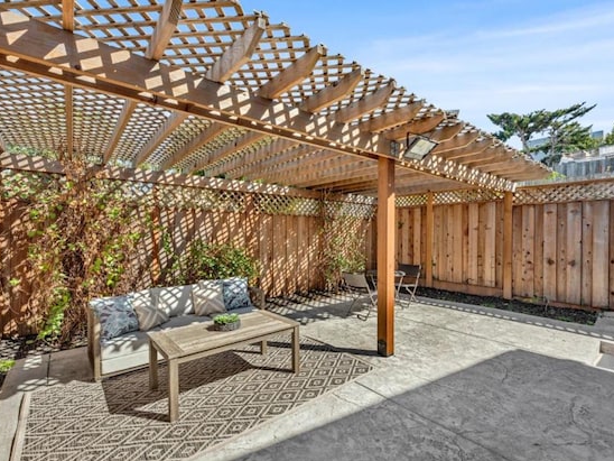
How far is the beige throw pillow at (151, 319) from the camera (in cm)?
335.4
